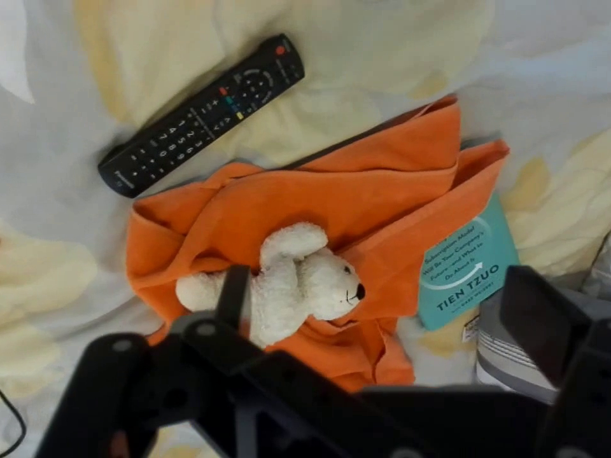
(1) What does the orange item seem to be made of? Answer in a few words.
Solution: soft fabric
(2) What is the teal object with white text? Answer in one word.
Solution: book
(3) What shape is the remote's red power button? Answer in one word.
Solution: round
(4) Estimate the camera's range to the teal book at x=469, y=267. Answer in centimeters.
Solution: 64.1
